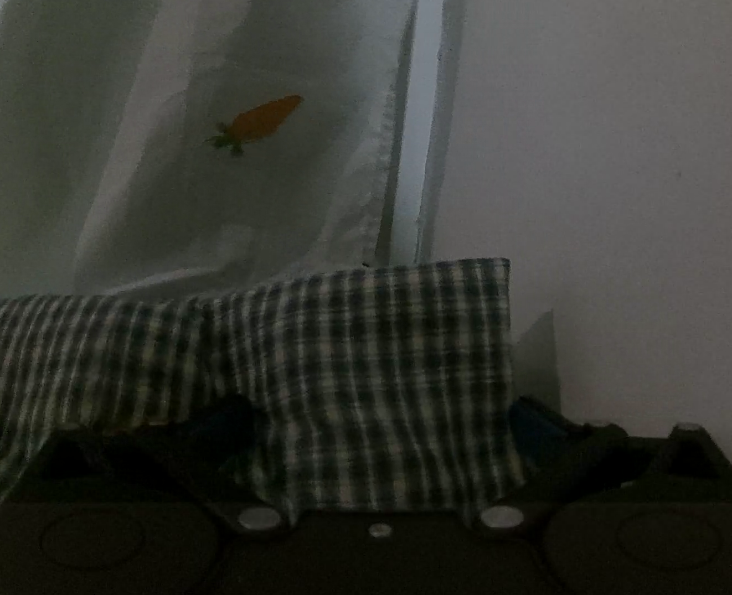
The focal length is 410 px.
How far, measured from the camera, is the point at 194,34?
0.250 metres

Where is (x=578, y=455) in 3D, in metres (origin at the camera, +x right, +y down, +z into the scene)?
(0.044, 0.033, 0.073)

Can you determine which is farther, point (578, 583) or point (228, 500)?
point (228, 500)

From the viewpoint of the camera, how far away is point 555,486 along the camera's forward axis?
64 millimetres

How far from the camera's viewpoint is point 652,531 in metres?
0.043

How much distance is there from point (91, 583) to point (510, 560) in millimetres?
56

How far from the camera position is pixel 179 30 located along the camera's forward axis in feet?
0.808

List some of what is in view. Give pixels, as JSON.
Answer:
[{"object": "white wall", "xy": [652, 135]}]

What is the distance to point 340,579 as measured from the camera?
44mm

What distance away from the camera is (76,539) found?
42 mm

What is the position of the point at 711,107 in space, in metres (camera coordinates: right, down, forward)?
(0.122, -0.068, 0.095)

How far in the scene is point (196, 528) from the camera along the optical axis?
50mm

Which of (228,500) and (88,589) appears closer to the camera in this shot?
(88,589)

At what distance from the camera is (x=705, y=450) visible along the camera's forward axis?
2.45 inches

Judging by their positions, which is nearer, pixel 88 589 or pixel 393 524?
pixel 88 589

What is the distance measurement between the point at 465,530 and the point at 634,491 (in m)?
0.032
